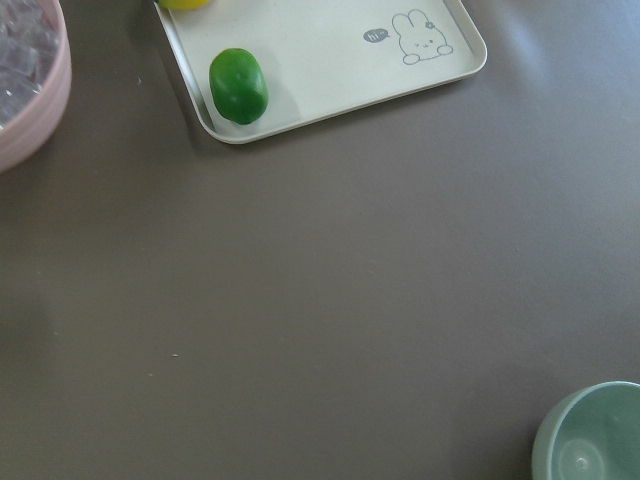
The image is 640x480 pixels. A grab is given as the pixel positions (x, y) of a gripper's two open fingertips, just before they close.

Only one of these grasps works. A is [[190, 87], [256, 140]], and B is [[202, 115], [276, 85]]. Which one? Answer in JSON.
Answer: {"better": "B", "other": "slips"}

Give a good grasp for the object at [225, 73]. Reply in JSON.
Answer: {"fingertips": [[198, 94], [279, 96]]}

